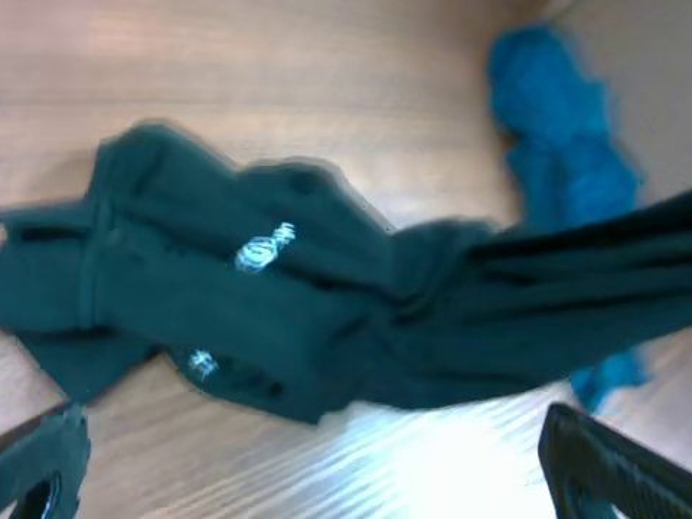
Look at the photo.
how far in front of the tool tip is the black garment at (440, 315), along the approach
9.0 inches
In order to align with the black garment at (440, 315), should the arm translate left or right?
right
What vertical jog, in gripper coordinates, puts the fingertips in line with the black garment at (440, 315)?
down 4.7 inches
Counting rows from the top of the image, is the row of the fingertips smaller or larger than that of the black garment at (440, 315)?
larger
